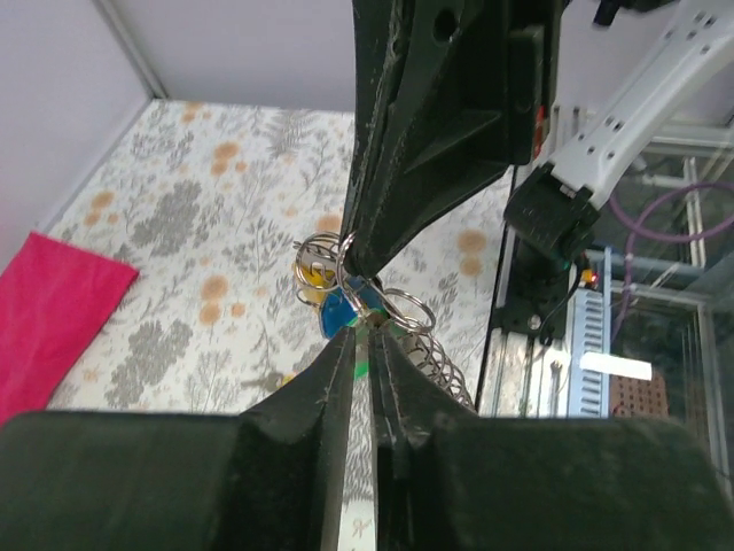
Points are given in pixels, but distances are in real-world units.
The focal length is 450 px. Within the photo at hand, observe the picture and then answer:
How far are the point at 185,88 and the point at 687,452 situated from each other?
1032 mm

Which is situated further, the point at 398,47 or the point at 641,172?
the point at 641,172

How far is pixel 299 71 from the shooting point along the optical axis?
793 millimetres

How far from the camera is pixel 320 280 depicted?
16.2 cm

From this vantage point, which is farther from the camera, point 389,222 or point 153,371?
point 153,371

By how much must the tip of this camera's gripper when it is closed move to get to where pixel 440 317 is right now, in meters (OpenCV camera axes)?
(0.090, 0.025, 0.395)

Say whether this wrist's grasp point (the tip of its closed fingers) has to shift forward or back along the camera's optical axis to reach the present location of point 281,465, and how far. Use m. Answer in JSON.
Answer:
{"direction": "back", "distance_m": 0.103}

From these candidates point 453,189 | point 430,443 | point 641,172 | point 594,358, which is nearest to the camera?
point 430,443

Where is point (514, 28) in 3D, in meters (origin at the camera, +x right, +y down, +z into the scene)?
(0.049, -0.086, 0.151)

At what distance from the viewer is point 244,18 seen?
73.4 cm

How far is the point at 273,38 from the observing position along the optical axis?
2.461ft

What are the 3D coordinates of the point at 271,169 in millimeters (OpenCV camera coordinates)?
(-160, -182, 723)

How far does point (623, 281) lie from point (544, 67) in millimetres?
461

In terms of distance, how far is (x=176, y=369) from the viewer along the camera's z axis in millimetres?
553

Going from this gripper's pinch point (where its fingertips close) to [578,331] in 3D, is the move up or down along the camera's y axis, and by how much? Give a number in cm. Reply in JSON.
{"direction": "down", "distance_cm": 3.9}

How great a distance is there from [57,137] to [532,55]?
836 millimetres

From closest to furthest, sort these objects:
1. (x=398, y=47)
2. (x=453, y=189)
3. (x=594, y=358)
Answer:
(x=398, y=47) < (x=453, y=189) < (x=594, y=358)

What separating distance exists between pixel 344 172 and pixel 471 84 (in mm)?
549

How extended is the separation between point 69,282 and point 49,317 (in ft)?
0.185

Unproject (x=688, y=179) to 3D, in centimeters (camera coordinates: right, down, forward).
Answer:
(45.3, -14.5, 62.7)

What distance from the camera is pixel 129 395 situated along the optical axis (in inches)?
21.35

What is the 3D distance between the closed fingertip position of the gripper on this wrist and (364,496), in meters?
0.360

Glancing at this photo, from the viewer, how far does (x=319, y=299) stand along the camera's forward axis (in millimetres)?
164

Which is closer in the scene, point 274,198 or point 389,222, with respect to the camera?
point 389,222

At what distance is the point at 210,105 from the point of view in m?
0.843

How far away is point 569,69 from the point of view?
66.2cm

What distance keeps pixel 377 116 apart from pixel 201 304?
517 mm
